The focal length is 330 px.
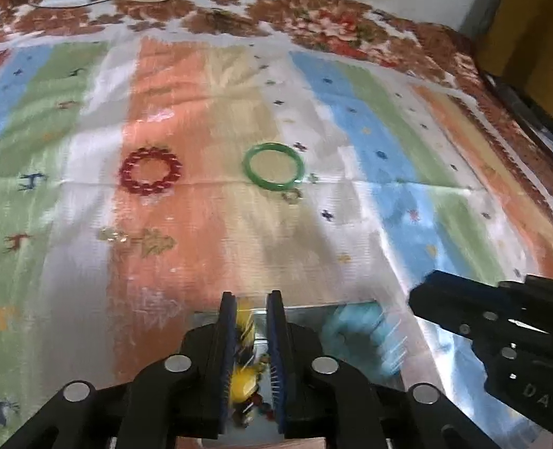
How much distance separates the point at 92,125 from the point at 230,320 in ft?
1.25

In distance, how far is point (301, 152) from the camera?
0.43m

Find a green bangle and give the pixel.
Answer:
[273,166]

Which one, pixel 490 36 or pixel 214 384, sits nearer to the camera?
pixel 214 384

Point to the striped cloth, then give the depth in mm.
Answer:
[33,202], 273 mm

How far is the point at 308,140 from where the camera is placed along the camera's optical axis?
454 millimetres

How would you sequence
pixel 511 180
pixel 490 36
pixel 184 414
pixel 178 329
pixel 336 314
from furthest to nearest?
pixel 490 36, pixel 511 180, pixel 178 329, pixel 336 314, pixel 184 414

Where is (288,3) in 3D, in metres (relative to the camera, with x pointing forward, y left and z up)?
(0.788, -0.046, 0.635)

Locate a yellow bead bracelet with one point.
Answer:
(246, 351)

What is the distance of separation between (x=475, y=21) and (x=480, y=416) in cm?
148.6

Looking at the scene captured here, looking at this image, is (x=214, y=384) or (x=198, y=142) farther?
(x=198, y=142)

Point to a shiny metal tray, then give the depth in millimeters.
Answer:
[310,317], 224 millimeters

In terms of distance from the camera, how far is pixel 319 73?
62.8 centimetres

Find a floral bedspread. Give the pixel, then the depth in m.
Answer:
(325, 22), 0.807 m

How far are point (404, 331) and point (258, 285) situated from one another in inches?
6.04

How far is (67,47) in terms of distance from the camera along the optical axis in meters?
0.47

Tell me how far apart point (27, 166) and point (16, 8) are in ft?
2.20

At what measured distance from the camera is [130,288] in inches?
10.15

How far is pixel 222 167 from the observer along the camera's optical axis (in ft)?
1.25

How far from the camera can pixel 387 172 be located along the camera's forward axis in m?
0.46

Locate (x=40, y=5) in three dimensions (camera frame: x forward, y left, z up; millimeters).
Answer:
(538, 598, 576)

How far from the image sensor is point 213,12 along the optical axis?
2.241 feet

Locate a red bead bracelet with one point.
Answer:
(151, 171)
